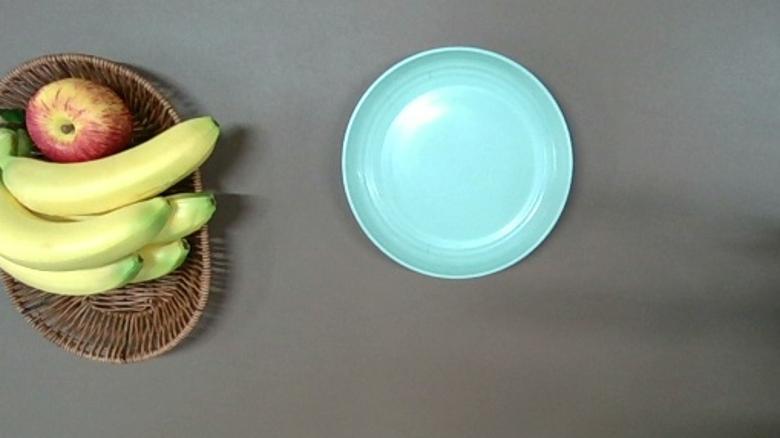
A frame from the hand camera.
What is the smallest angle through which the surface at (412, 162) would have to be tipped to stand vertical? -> 89 degrees.
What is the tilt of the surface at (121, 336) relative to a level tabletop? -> 33 degrees.
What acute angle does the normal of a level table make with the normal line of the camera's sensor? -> 13 degrees.
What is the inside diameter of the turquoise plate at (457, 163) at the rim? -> 18.7 cm.
